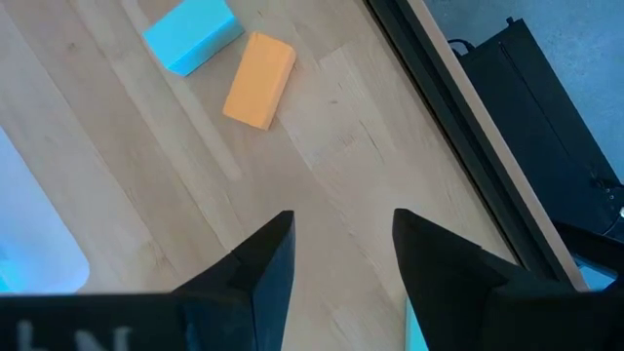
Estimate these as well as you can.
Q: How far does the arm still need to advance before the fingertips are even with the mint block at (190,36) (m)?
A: Approx. 0.143 m
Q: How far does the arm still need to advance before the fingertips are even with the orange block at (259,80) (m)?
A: Approx. 0.130 m
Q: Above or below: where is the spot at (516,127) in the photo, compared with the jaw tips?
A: Above
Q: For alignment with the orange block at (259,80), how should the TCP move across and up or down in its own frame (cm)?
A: Left 4.6 cm / up 4.0 cm
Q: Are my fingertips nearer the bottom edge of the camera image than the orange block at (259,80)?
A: Yes
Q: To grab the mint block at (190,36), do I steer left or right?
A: Left
